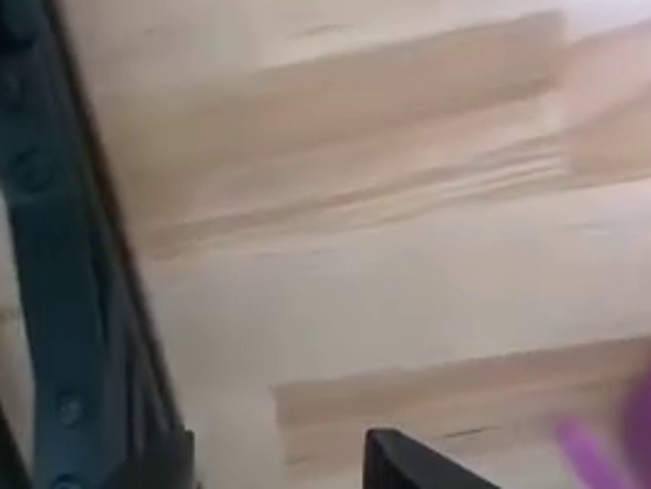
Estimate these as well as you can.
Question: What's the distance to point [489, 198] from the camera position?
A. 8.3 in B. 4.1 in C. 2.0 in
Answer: A.

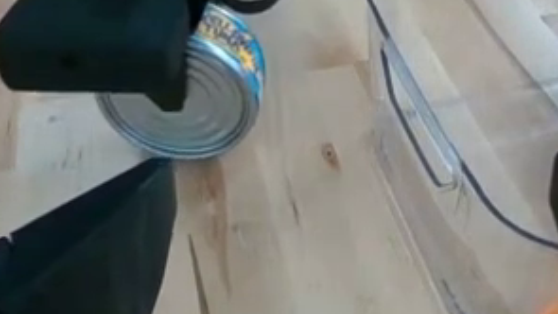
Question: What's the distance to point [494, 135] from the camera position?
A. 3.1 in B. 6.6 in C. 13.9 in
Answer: C.

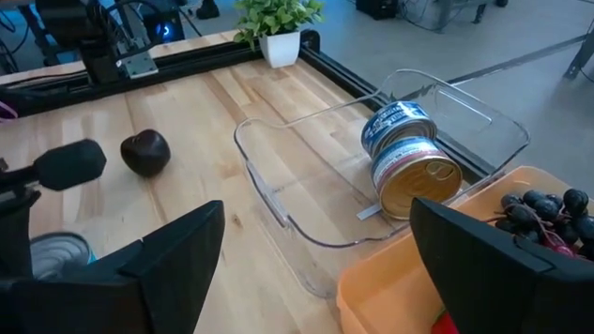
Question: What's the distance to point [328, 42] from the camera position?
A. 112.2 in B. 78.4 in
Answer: A.

